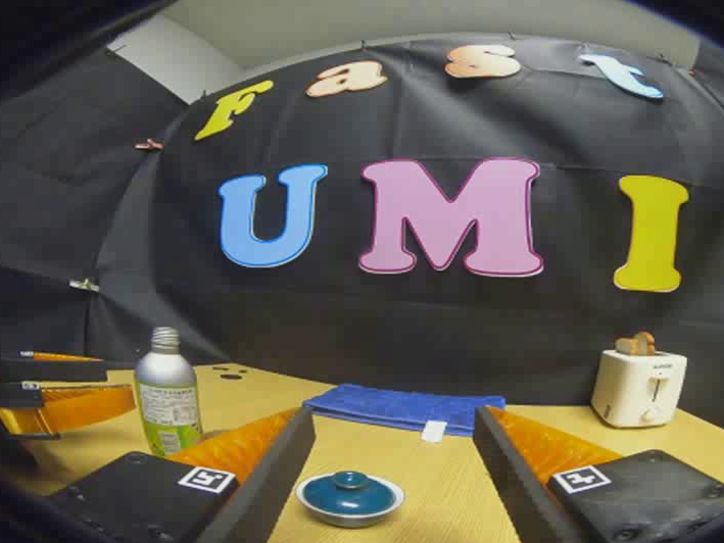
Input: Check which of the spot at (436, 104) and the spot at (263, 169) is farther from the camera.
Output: The spot at (263, 169)
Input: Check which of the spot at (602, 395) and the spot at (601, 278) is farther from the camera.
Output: The spot at (601, 278)
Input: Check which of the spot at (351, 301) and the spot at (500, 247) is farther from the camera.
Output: The spot at (351, 301)
